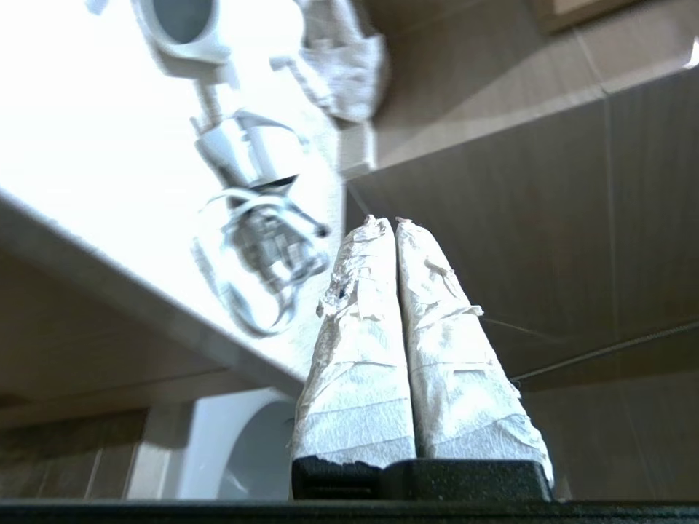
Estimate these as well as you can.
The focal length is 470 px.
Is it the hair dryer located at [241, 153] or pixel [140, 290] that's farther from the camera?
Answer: the hair dryer located at [241, 153]
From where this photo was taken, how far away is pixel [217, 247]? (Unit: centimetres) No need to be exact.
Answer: 34 centimetres
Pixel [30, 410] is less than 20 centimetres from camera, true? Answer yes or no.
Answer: no
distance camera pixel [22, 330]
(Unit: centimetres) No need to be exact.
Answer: 35 centimetres
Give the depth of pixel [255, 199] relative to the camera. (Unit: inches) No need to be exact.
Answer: 15 inches
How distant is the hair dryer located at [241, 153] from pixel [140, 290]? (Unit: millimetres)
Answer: 144 millimetres
